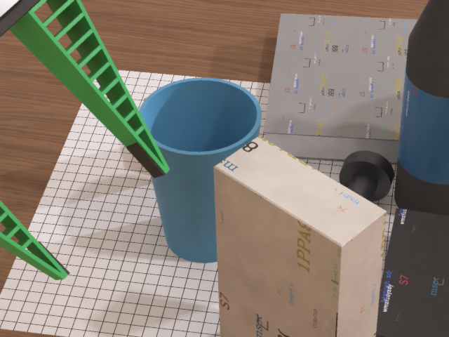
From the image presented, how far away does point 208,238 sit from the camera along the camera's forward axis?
0.827 metres

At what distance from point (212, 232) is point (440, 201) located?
0.535 ft

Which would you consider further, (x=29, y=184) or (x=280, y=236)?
(x=29, y=184)

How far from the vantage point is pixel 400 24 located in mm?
1017

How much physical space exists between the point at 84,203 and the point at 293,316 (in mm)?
247

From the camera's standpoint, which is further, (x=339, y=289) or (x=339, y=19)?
(x=339, y=19)

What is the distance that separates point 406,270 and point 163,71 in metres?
0.316

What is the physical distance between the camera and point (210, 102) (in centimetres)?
83.4

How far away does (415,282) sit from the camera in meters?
0.787

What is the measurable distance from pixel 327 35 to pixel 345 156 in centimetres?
13.2

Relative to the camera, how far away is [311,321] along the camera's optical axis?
0.692 m

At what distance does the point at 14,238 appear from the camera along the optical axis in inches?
34.26

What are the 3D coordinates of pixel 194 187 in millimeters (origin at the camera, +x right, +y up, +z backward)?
(-19, -12, -788)

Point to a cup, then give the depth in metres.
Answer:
(191,174), 0.780 metres

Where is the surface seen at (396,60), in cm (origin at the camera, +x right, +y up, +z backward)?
(13.9, 8.7, -97.9)

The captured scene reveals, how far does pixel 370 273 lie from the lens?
0.675 m

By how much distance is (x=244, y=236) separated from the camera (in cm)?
69.8

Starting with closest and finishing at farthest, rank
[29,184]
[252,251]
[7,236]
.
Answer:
[7,236], [252,251], [29,184]
